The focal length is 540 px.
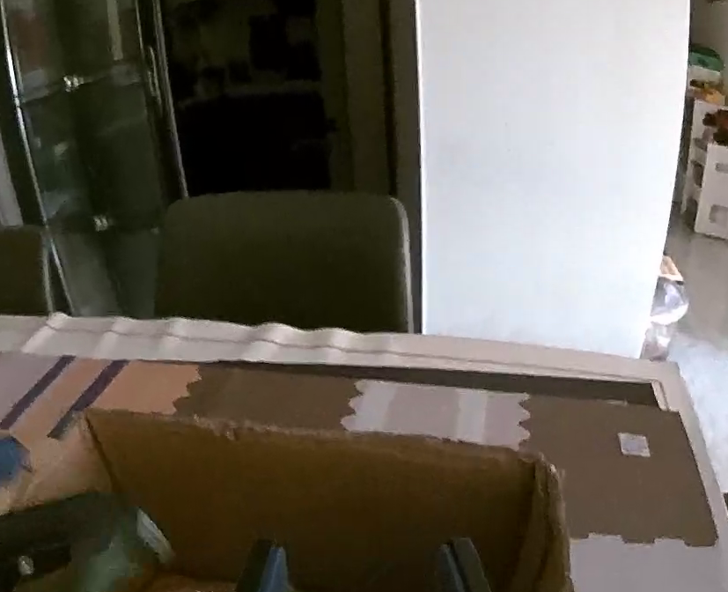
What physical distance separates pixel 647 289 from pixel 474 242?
1.517 feet

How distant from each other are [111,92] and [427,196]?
1045mm

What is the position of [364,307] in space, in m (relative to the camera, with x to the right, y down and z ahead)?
(0.000, 0.014, 0.700)

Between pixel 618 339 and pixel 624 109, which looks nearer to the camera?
pixel 624 109

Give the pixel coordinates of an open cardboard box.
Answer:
(318, 454)

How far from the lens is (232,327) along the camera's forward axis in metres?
0.63

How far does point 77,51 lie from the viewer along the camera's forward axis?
1.45 metres

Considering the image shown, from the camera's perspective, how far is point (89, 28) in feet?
4.61

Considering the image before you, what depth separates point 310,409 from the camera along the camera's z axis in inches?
19.08

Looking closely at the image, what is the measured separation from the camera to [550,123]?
1141mm

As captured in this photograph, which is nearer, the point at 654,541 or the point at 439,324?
the point at 654,541

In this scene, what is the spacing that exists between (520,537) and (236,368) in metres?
0.39

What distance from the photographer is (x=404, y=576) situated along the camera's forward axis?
0.26m

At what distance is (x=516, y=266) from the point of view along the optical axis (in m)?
1.32

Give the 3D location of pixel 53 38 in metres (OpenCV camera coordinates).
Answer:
(-0.998, -0.912, 1.444)

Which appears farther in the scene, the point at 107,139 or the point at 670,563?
the point at 107,139

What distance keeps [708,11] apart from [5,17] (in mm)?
4203

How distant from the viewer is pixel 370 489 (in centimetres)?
23.2
